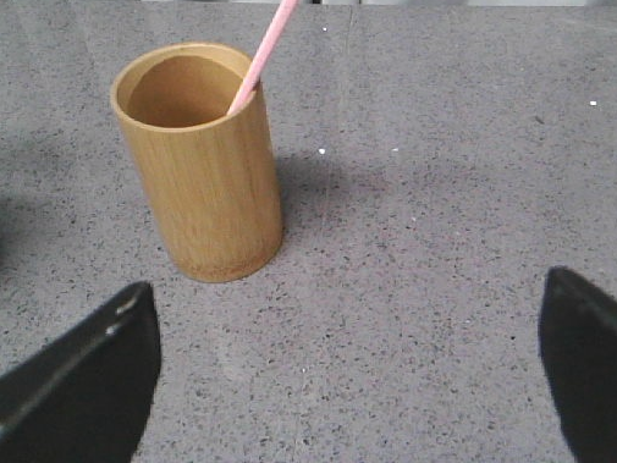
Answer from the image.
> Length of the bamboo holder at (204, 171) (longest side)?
0.147 m
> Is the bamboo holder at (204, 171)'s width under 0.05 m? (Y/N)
N
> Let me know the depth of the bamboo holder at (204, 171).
0.313 m
